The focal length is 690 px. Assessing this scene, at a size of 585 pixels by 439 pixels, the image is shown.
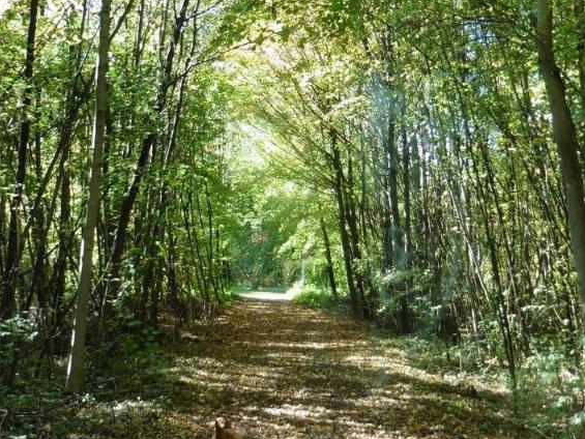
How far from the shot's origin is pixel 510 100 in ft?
28.0

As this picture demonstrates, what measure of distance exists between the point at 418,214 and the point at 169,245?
561 centimetres

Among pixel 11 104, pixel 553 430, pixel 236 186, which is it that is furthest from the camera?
pixel 236 186

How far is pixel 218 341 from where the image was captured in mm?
16963

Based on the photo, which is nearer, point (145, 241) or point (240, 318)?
point (145, 241)

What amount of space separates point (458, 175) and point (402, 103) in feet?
10.3

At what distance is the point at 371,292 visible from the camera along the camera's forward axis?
22.7 metres

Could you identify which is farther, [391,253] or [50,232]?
[391,253]

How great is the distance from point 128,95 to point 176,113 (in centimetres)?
173

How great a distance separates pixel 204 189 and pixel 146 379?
6034mm

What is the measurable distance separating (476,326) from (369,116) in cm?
612

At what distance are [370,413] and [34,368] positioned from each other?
482 cm

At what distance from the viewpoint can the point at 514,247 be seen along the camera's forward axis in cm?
1051

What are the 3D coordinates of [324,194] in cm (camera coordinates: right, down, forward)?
(119, -91, 2453)

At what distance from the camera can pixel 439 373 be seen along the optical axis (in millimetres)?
12295

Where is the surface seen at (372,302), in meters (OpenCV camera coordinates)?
(2.66, 2.74, 22.59)

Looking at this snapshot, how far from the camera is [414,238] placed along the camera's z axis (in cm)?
1614

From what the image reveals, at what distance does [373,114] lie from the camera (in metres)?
16.2

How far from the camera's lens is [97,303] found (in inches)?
444

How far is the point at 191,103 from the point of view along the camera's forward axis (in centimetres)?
1410

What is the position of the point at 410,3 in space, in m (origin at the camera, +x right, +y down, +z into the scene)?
(1.57, -2.86, 9.00)

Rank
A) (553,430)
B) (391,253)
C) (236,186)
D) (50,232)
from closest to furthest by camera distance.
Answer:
(553,430)
(50,232)
(391,253)
(236,186)

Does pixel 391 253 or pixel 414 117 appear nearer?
pixel 414 117
